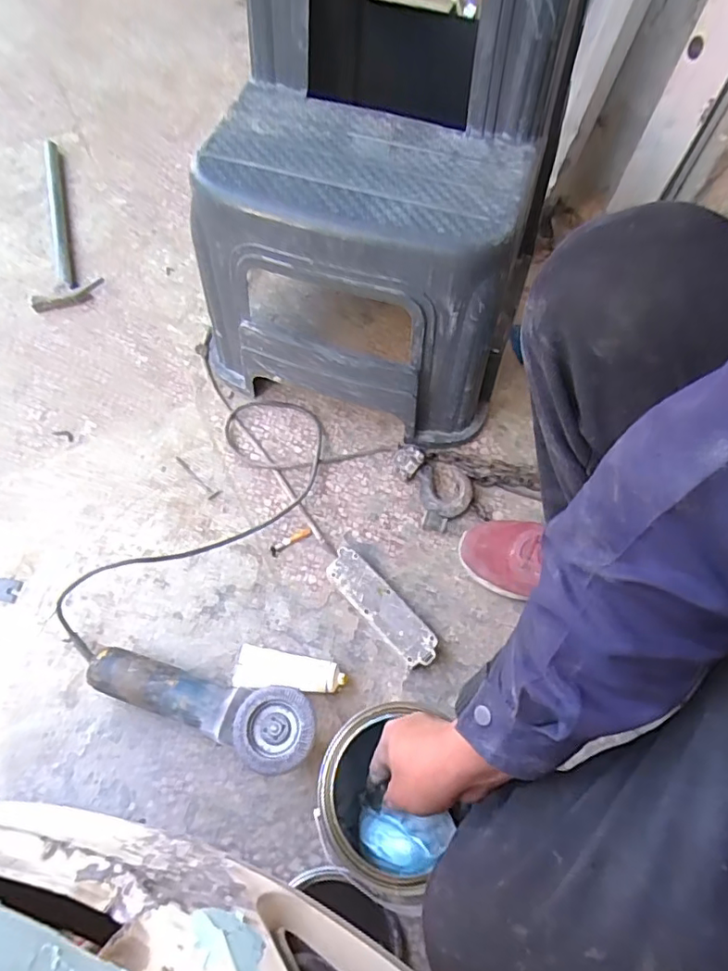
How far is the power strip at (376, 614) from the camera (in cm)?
73.7
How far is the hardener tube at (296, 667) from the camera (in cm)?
70.7
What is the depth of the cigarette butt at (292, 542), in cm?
79.1
